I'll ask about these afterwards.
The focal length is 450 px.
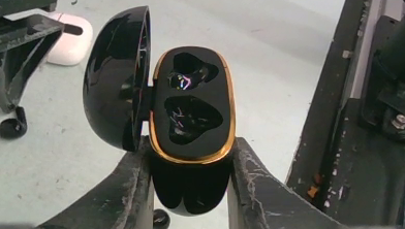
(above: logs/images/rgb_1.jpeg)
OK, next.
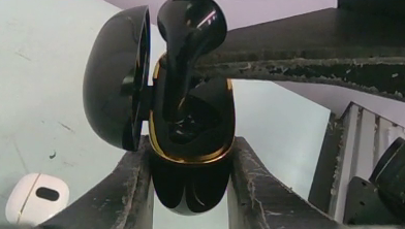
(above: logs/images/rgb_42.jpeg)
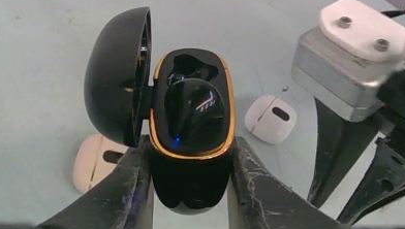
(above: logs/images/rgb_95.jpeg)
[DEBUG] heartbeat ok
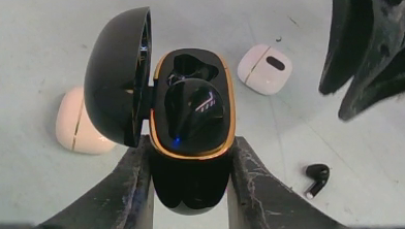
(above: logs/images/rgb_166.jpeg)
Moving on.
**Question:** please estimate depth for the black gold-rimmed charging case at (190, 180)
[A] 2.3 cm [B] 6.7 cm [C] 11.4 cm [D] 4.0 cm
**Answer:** C

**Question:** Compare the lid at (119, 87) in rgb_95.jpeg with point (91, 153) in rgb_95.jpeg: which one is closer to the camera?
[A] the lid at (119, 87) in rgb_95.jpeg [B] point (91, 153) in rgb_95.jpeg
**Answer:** A

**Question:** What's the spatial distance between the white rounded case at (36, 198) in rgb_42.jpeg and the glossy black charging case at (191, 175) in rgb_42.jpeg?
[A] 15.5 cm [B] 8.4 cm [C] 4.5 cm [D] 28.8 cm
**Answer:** D

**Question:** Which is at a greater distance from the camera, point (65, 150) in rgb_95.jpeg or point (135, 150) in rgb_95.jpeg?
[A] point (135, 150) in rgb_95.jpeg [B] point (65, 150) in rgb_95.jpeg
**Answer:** B

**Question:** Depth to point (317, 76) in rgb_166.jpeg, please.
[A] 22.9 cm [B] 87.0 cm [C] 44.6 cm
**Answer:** C

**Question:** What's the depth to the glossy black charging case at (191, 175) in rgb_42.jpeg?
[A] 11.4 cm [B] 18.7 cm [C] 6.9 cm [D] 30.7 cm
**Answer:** A

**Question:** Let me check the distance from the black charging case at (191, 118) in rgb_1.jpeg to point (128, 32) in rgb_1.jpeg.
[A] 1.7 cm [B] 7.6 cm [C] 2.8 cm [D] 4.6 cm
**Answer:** C

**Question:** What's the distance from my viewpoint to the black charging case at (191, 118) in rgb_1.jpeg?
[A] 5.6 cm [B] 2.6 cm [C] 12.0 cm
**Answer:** C

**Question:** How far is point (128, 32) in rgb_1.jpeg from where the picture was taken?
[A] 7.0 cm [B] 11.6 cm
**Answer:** B

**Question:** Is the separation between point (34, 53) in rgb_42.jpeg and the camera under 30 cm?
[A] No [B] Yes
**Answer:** A

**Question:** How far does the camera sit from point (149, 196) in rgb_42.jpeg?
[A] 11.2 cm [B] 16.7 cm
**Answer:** A

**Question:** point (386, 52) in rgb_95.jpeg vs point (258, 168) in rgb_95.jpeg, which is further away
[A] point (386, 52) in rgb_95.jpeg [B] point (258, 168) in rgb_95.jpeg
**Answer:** A

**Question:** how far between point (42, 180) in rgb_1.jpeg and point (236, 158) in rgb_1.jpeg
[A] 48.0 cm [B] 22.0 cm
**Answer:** B

